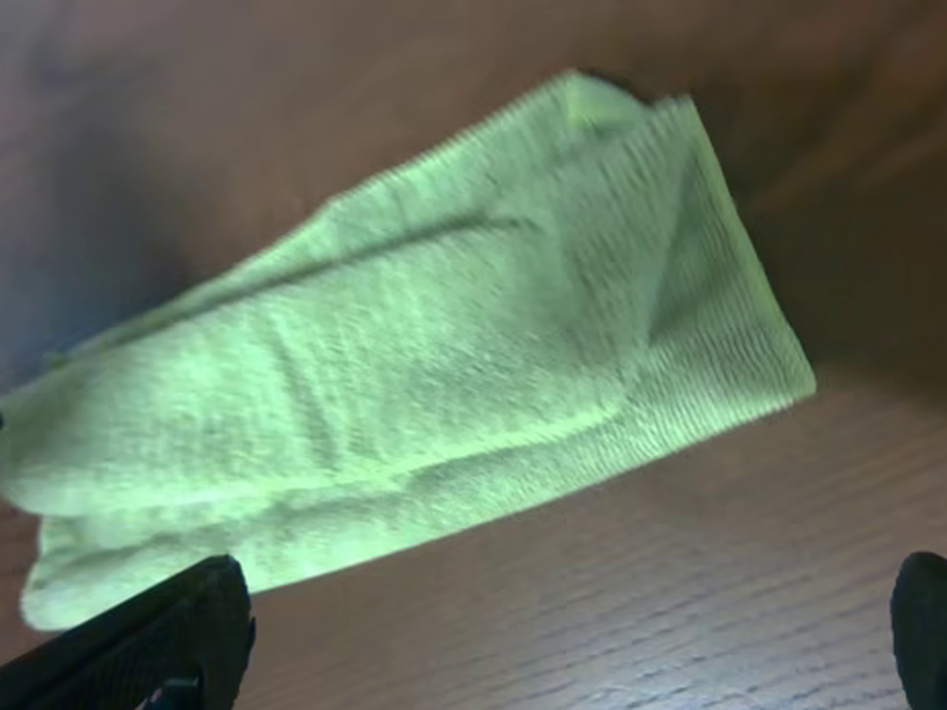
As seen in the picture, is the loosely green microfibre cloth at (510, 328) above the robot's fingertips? yes
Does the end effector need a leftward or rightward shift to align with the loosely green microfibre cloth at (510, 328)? left
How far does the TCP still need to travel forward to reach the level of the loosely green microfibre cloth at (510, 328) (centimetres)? 12.3
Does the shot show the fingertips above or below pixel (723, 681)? above
